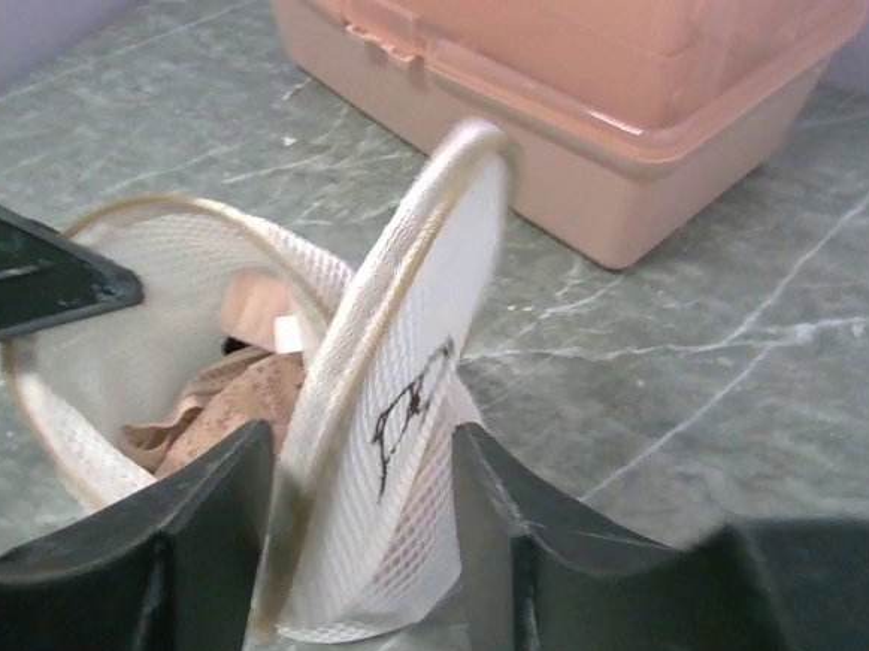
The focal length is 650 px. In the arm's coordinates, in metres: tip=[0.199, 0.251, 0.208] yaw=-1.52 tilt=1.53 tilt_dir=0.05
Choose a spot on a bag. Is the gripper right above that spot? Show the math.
Bag: at (360, 559)
Going straight down, the gripper lands at: (363, 436)
Error right in the picture ~ -0.005 m
Error up in the picture ~ -0.019 m
Picture right, in the arm's axes = (cos(yaw), sin(yaw)) = (cos(-1.52), sin(-1.52)) = (0.051, -0.999)
Picture up, in the arm's axes = (-sin(yaw), cos(yaw)) = (0.999, 0.051)
Move = error right * picture right + error up * picture up = -0.005 * (0.051, -0.999) + (-0.019) * (0.999, 0.051) = (-0.019, 0.004) m
New position = tip + move = (0.199, 0.251) + (-0.019, 0.004) = (0.180, 0.255) m
Length of the move = sqrt((-0.019)**2 + 0.004**2) = 0.019 m
Lined up (within 0.02 m)? 0.019 < 0.02, so yes
